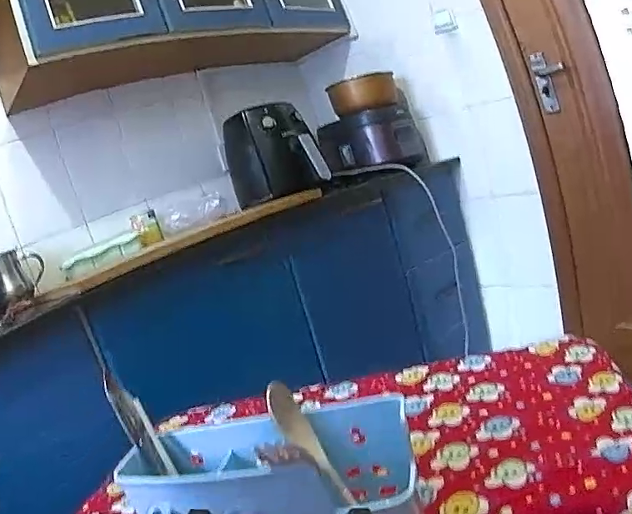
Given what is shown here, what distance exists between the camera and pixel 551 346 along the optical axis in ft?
1.77

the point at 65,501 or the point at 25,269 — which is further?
the point at 25,269

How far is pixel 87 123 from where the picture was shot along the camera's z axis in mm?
1351

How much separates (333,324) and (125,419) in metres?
0.89

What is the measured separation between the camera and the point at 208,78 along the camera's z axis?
64.77 inches

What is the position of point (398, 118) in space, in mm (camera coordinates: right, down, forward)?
(255, -439, 1552)

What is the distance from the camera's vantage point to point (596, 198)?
1.33 meters

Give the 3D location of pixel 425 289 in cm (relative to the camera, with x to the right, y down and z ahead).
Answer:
(31.9, 8.6, 147.4)

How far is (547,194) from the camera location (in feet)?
4.71

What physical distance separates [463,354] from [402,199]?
554 millimetres

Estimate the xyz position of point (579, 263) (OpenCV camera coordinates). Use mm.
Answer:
(798, -24, 1420)

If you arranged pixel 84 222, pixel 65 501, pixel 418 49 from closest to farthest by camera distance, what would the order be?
pixel 65 501 → pixel 84 222 → pixel 418 49

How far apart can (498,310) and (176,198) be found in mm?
1107

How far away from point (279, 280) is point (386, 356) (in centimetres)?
40.7

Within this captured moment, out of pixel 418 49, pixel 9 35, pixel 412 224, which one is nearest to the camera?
pixel 9 35

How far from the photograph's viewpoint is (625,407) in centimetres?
38.3

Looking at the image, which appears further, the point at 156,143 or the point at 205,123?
the point at 205,123

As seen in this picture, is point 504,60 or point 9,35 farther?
point 504,60

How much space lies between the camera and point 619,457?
31.5cm

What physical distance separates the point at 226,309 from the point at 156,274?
16.8 cm

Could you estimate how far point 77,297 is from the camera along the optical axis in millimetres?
794

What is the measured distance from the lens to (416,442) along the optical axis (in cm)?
42.7

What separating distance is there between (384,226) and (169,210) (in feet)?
2.06
